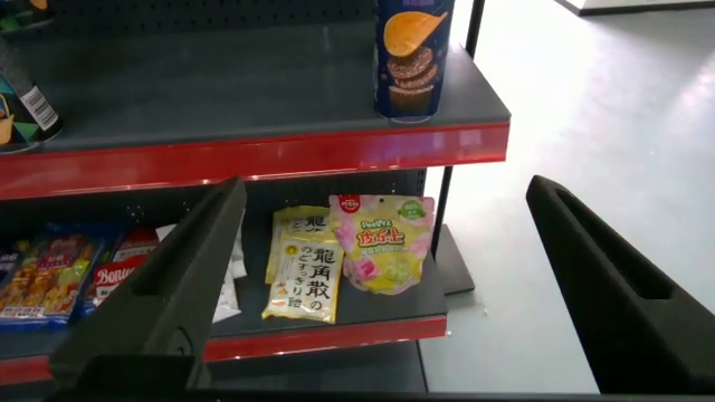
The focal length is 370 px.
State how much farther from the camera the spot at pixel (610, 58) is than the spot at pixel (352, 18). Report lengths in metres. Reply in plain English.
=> That's about 1.98 m.
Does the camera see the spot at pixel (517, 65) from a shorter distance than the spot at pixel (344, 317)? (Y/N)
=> N
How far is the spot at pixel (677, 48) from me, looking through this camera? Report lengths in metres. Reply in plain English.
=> About 2.72 m.
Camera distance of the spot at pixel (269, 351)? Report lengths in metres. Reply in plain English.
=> Close to 0.68 m.
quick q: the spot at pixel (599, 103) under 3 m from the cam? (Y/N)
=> Y
